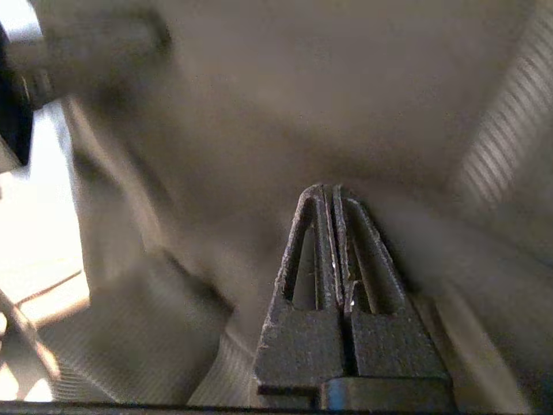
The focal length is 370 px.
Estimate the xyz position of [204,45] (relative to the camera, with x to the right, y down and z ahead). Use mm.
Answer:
(-32, -73, 170)

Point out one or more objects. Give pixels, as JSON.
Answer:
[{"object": "garment", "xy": [283, 93]}, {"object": "ribbed band", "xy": [508, 138]}]

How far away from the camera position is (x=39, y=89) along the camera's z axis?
188 millimetres

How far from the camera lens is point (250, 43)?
0.507ft

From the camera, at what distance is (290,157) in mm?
158

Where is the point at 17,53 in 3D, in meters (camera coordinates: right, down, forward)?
(-0.120, -0.071, 0.177)

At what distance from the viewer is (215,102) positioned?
178 mm

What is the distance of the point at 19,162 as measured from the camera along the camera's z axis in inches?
6.88

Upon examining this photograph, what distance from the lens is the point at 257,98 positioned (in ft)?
0.526

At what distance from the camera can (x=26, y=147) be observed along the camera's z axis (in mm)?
181

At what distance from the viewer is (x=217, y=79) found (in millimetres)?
172
